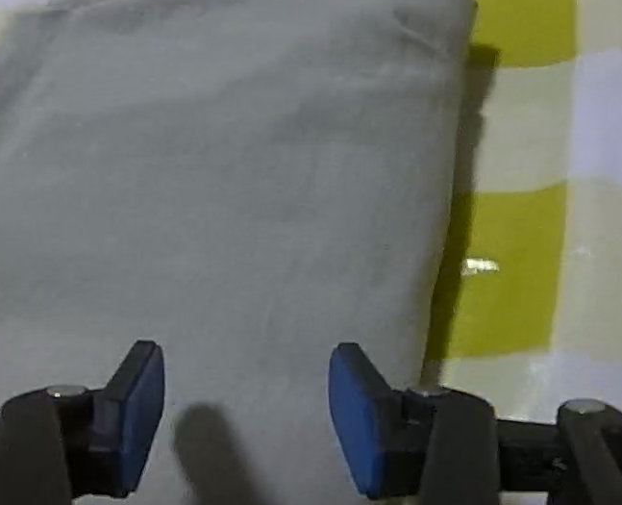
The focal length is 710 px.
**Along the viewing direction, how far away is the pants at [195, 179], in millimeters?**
I'd estimate 215 millimeters.

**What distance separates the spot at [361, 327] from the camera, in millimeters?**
It's 178 millimeters away.

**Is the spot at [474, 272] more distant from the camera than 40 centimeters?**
No.

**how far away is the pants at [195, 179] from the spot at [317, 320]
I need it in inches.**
Around 2.5 inches.

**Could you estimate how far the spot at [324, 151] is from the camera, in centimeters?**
The spot at [324, 151] sits about 20.6 centimeters away.

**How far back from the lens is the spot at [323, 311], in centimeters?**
Close to 18.3 centimeters.

